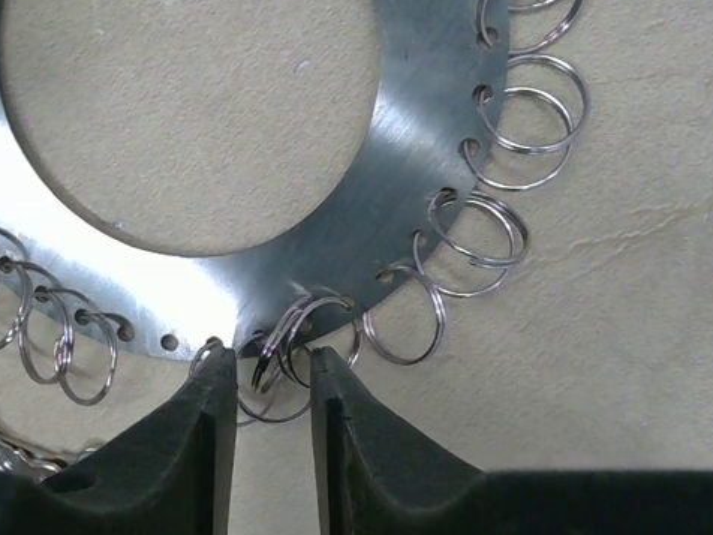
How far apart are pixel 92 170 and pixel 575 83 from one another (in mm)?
111

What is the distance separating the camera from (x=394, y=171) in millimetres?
151

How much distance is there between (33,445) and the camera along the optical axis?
0.167m

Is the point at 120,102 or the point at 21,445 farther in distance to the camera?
the point at 21,445

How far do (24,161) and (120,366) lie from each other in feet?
0.183

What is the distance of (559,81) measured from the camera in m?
0.148

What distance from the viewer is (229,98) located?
14.7cm

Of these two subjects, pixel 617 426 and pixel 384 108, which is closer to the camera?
pixel 384 108

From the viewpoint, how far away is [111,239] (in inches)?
6.03

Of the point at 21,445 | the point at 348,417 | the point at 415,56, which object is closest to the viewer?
the point at 348,417

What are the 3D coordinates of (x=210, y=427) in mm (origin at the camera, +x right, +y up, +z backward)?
(-22, -24, -96)

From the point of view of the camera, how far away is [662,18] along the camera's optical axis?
146 mm

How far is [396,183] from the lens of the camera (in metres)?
0.152

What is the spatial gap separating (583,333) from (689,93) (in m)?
0.057

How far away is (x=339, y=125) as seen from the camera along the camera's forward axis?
0.149 m

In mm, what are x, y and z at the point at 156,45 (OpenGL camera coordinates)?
(-45, 50, -143)

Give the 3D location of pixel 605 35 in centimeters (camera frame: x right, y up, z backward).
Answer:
(5.2, 4.9, -14.6)

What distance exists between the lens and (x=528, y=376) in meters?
0.165

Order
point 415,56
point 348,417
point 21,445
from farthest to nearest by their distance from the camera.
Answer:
point 21,445, point 415,56, point 348,417

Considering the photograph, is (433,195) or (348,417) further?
(433,195)

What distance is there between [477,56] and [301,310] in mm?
69

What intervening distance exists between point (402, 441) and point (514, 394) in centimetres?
8.2
